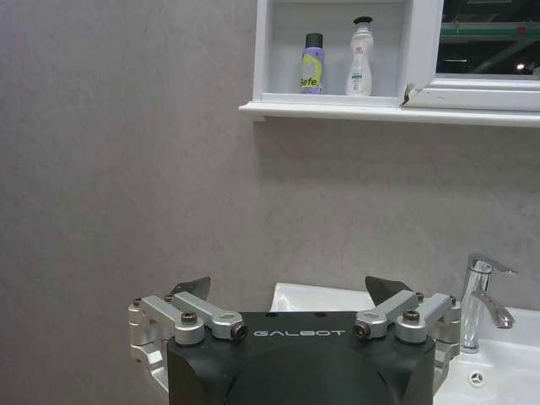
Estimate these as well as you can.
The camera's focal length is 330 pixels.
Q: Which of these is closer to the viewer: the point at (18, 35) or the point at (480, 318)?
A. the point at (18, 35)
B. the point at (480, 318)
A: B. the point at (480, 318)
